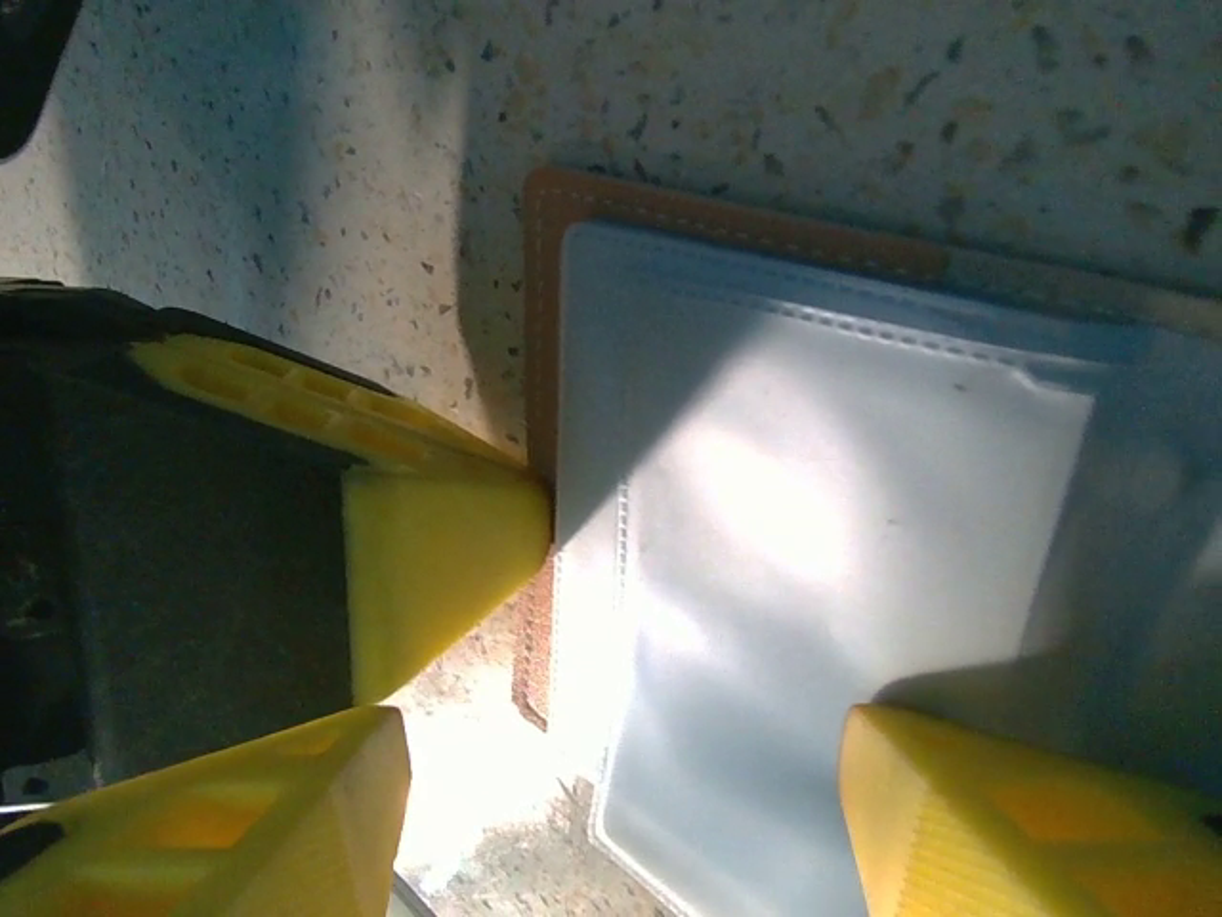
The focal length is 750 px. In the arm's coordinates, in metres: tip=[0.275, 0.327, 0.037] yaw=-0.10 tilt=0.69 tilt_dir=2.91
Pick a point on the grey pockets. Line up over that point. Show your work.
Grey pockets: pixel (841, 516)
Going straight down, the gripper lands at: (702, 675)
Offset right in the picture ≈ 0.018 m
Offset up in the picture ≈ 0.030 m
Picture right, in the arm's axes = (cos(yaw), sin(yaw)) = (cos(-0.10), sin(-0.10)) = (0.995, -0.100)
Picture up, in the arm's axes = (-sin(yaw), cos(yaw)) = (0.100, 0.995)
Move = offset right × picture right + offset up × picture up = 0.018 × (0.995, -0.100) + 0.030 × (0.100, 0.995) = (0.021, 0.028) m
Target = tip + move = (0.275, 0.327) + (0.021, 0.028) = (0.296, 0.355) m
Distance to move = √(0.021² + 0.028²) = 0.035 m
Lined up before moving (within 0.02 m)? 0.035 ≥ 0.02, so no
